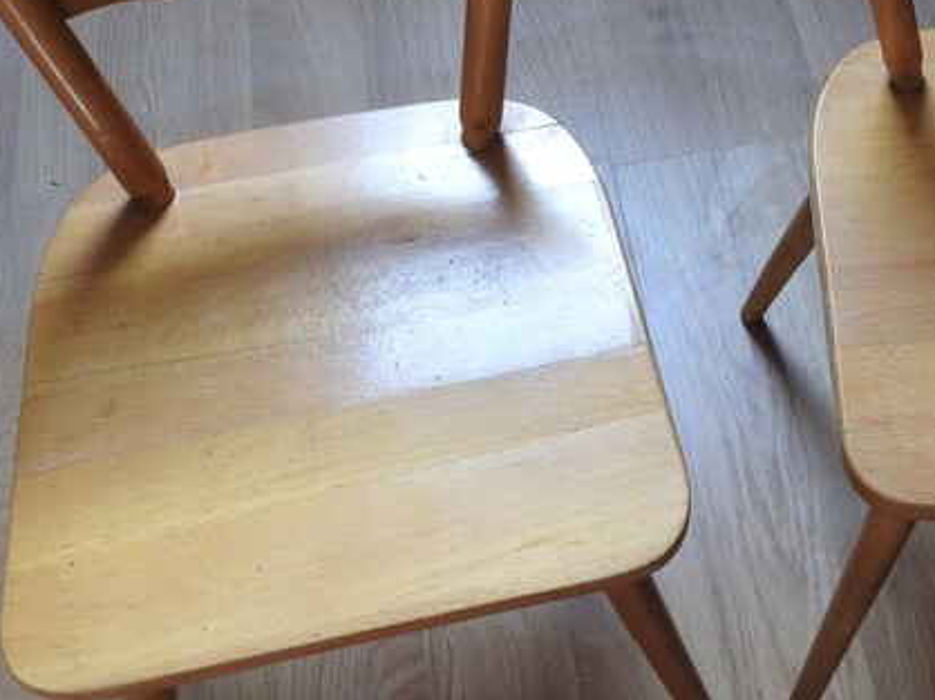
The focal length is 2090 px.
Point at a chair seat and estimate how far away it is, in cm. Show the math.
Pixel: (332, 401)
Edges: (10, 528), (627, 287)
Size in the image = √((627 − 10)² + (528 − 287)²) = 662 px
Physical size ≈ 39.6 cm
Depth = focal length × physical size / size in the image = 2090 × 39.6 / 662 = 125.0 cm
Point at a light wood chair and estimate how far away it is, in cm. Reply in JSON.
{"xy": [300, 256], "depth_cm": 132.2}
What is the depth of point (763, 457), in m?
1.649
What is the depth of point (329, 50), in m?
1.944
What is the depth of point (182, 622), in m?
1.160
